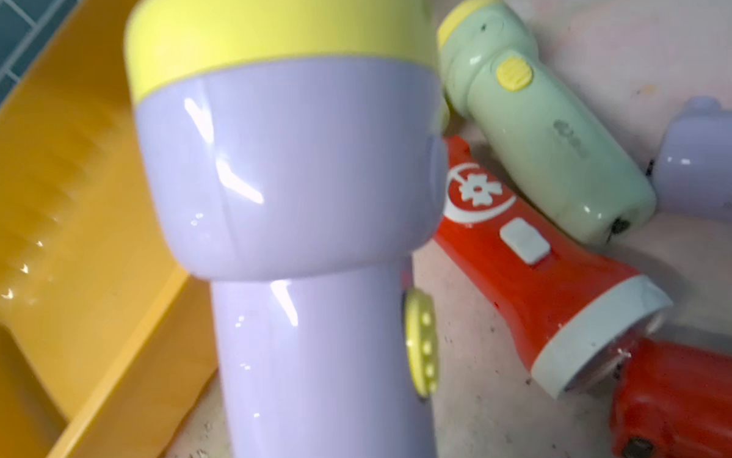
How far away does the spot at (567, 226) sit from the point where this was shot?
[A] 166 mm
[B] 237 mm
[A]
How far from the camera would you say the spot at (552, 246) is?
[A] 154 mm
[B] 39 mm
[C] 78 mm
[A]
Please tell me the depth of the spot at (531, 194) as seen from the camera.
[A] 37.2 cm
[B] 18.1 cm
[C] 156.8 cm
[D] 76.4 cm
[B]
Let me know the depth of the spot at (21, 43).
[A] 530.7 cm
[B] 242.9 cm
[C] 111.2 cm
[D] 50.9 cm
[D]
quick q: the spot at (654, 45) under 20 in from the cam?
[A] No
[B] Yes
[B]
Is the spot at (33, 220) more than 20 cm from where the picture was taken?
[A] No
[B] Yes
[B]
